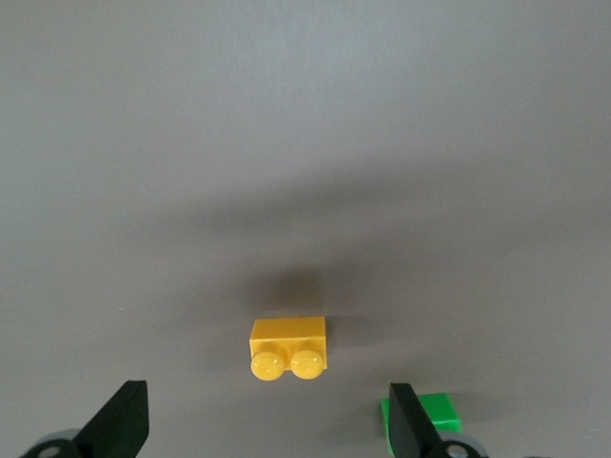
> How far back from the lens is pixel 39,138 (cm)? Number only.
32.1
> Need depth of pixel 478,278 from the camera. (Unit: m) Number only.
0.348
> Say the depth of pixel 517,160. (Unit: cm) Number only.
32.4
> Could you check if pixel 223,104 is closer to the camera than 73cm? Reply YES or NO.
YES.
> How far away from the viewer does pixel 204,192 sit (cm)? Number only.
33.1
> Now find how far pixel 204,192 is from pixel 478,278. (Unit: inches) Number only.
9.5
